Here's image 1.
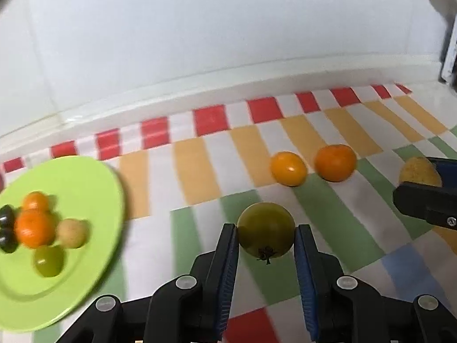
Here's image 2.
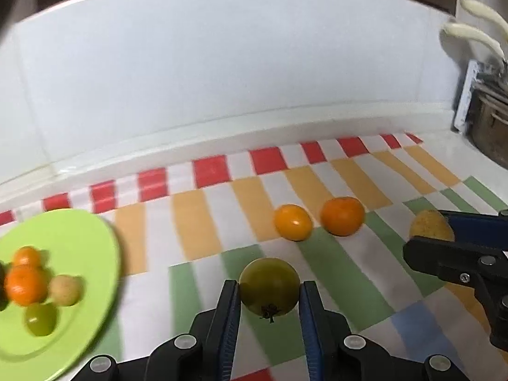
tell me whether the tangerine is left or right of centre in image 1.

Right

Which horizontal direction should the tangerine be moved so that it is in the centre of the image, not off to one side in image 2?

Left

